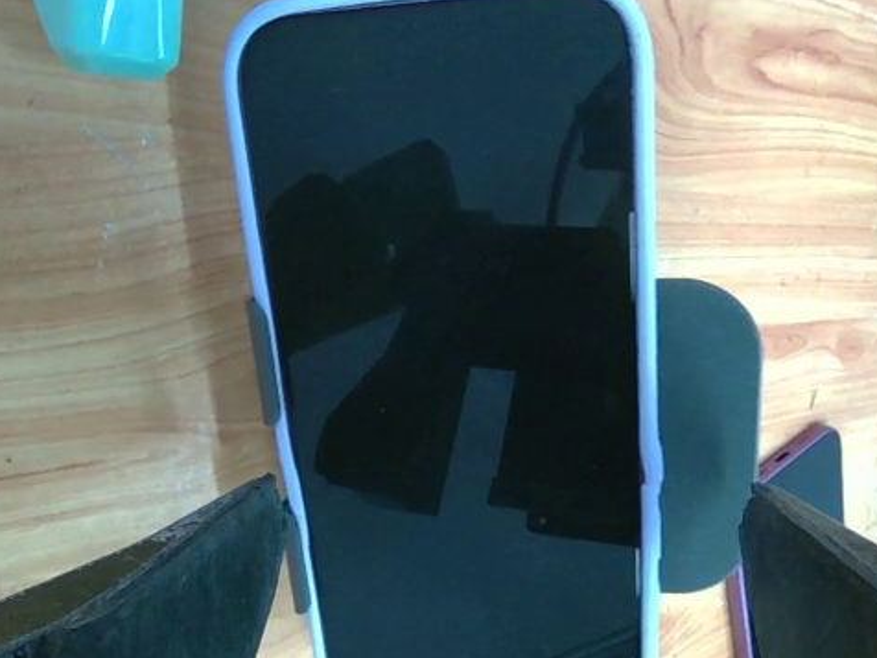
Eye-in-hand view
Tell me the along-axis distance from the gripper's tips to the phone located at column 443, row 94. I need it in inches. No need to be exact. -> 2
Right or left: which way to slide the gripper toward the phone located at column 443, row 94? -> left
